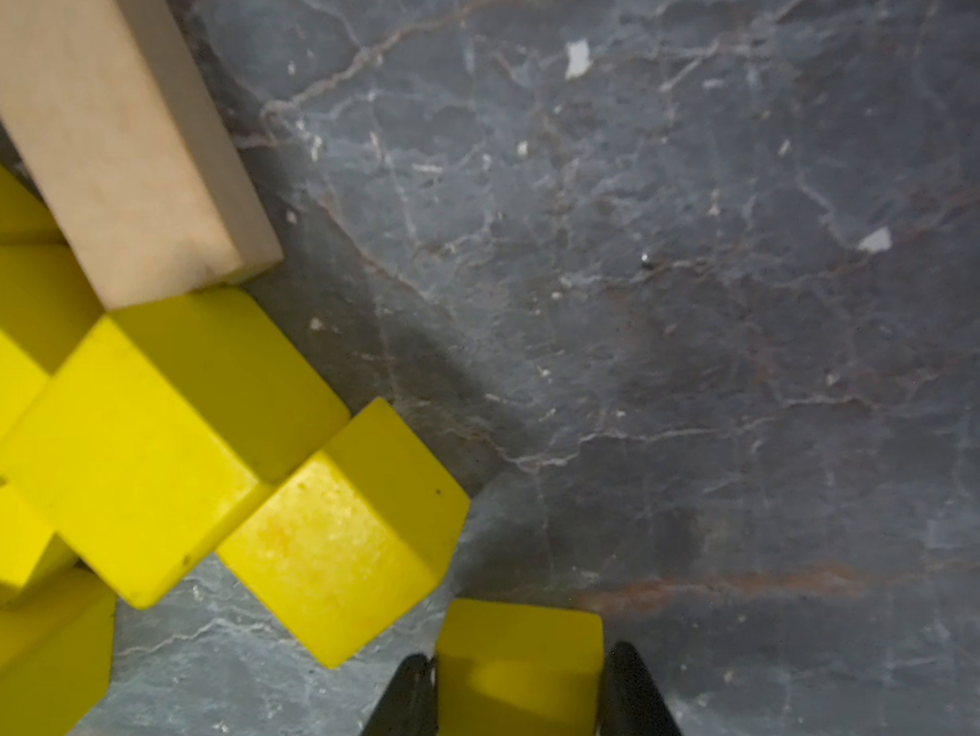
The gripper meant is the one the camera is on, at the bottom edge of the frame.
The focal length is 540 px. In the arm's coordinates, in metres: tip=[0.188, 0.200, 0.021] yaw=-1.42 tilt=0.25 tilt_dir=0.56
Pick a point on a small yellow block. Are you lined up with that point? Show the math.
Small yellow block: pixel (517, 706)
Where the gripper would land: (514, 695)
Gap right in the image ≈ 0.001 m
Gap up in the image ≈ 0.001 m
Image right, in the arm's axes = (cos(yaw), sin(yaw)) = (cos(-1.42), sin(-1.42)) = (0.150, -0.989)
Image up, in the arm's axes = (-sin(yaw), cos(yaw)) = (0.989, 0.150)
Move = gap right · image right + gap up · image up = 0.001 · (0.150, -0.989) + 0.001 · (0.989, 0.150) = (0.001, -0.001) m
Goal = tip + move = (0.188, 0.200) + (0.001, -0.001) = (0.189, 0.199) m
Distance to move = √(0.001² + (-0.001)²) = 0.001 m
Lined up (within 0.02 m)? 0.001 < 0.02, so yes
